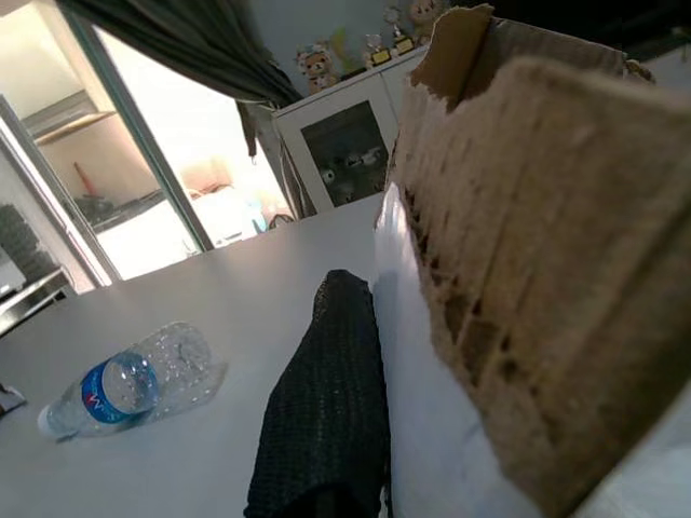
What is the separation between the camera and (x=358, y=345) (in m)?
0.068

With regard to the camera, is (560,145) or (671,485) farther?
(671,485)

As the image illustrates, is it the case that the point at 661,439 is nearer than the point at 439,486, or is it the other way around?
the point at 439,486

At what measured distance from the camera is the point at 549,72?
0.127 feet

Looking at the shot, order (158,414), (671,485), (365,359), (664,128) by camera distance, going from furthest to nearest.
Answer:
1. (158,414)
2. (671,485)
3. (365,359)
4. (664,128)

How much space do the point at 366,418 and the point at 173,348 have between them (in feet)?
0.939

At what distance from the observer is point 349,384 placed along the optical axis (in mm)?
63

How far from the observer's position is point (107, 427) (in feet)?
1.112

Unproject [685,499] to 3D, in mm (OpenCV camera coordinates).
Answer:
(90, 64, 114)

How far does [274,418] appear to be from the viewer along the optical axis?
2.44 inches

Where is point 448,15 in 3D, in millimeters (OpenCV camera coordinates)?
(21, -48, 87)

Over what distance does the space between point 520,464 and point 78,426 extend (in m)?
0.392

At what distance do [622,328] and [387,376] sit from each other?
36 millimetres

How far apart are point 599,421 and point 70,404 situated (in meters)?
0.392

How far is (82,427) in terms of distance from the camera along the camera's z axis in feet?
1.111

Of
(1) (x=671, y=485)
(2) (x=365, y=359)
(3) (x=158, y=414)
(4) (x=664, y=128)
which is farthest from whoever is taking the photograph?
(3) (x=158, y=414)

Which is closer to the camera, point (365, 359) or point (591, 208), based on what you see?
point (591, 208)

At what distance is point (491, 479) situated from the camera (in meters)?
0.044

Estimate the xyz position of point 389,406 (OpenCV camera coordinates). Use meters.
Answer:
(0.007, 0.022, 0.063)

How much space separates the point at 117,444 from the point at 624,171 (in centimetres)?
36.5

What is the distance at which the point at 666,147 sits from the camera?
0.034m

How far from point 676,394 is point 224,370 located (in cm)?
34.4

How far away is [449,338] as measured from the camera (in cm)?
5.6
